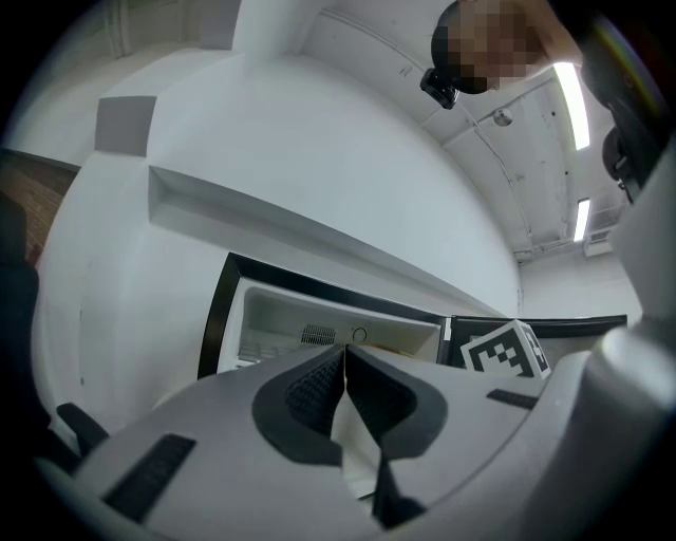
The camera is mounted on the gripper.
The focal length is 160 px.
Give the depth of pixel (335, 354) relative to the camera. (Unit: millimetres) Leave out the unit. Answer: 94
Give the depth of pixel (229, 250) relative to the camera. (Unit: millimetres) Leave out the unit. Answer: 509
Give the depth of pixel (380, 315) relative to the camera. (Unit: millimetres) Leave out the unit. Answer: 230
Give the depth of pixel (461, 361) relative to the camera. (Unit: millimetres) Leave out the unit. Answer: 231
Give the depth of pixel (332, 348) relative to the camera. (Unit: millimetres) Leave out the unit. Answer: 101
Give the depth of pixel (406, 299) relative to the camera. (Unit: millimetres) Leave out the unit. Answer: 873
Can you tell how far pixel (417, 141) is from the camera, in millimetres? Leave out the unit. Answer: 1045
